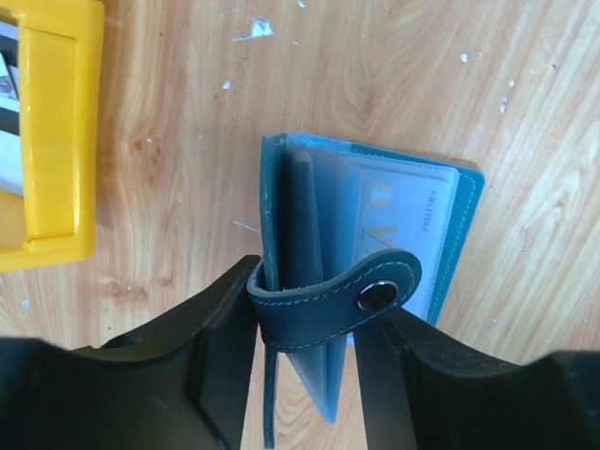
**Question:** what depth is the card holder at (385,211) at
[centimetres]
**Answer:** 18.2 cm

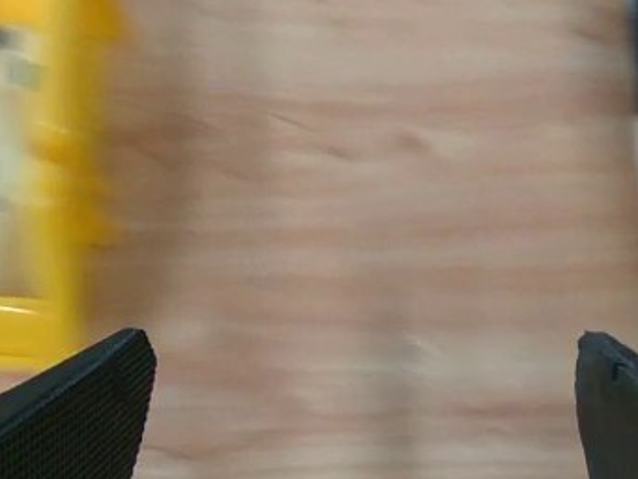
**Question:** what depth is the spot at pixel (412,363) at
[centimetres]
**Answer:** 30.0 cm

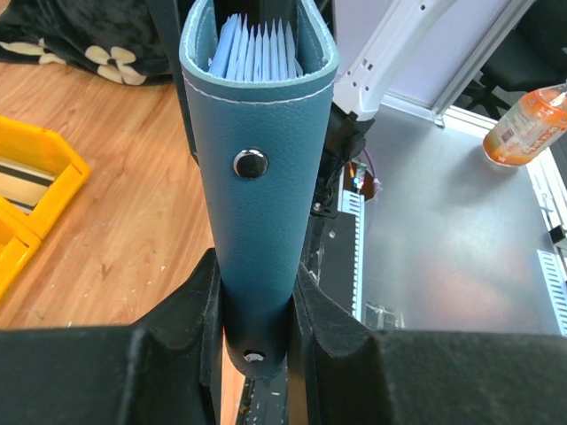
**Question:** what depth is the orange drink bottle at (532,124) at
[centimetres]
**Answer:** 74.6 cm

